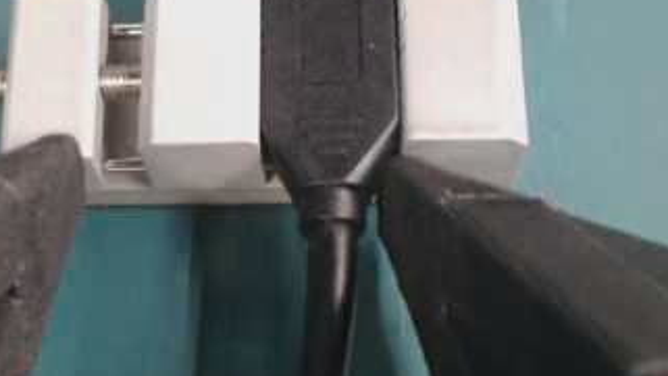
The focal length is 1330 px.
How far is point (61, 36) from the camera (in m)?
0.172
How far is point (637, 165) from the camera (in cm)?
17.9
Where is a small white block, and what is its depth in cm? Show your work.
Location: (465, 104)
Edges: (403, 74), (523, 72)
Apparent span = √((523 − 403)² + (74 − 72)²) = 120 px
Real span ≈ 1.5 cm
Distance = focal length × real span ÷ apparent span = 1330 × 1.5 ÷ 120 = 16.6 cm
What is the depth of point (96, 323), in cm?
17.6
